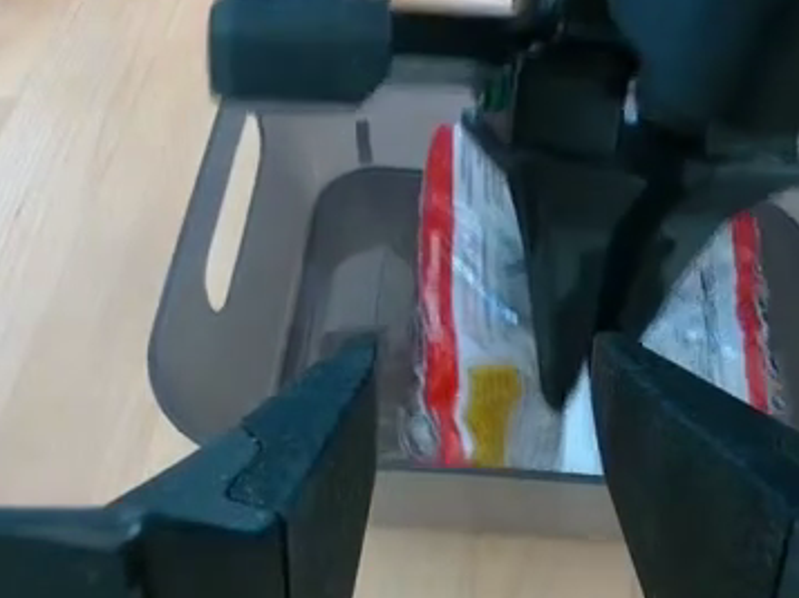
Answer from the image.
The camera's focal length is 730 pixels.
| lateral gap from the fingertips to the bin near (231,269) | left by 3 inches |
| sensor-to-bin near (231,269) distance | 10 inches |
